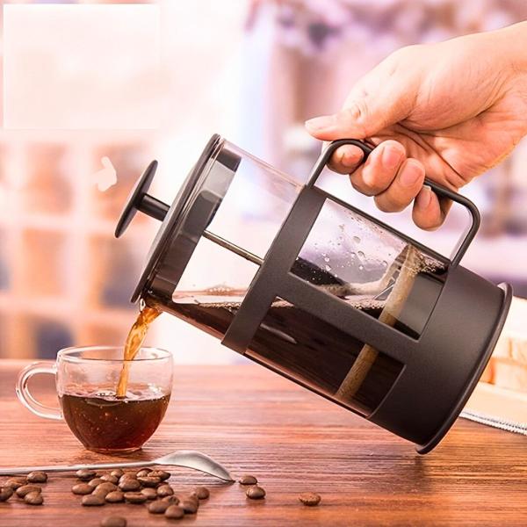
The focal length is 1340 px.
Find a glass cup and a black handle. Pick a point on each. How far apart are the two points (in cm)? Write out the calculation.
Glass cup: pixel (100, 397), depth: about 79.0 cm
Black handle: pixel (427, 181), depth: about 78.6 cm
Difference across the image: about 23.0 cm
Depth difference = 79.0 - 78.6 = 0.4 cm
Distance = sqrt(difference across the image^2 + depth difference^2) = sqrt(23.0^2 + 0.4^2) = 23.0 cm
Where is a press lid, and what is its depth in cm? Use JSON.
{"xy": [178, 213], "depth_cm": 71.7}
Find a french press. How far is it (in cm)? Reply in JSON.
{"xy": [322, 290], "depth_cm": 72.6}
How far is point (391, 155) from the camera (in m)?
0.831
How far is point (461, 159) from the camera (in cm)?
99.6
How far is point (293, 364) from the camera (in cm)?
74.6
